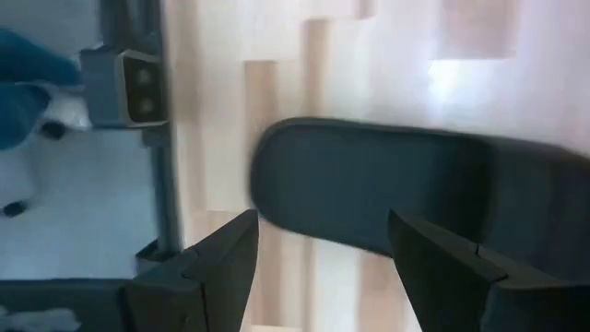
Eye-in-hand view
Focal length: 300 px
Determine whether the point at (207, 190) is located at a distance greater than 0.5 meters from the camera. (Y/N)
N
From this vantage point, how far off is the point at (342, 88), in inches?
8 inches
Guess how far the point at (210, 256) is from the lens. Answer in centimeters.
7 centimeters
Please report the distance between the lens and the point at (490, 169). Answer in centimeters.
17 centimeters
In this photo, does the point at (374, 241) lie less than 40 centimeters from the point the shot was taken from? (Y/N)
Y
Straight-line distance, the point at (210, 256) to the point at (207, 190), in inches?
7 inches
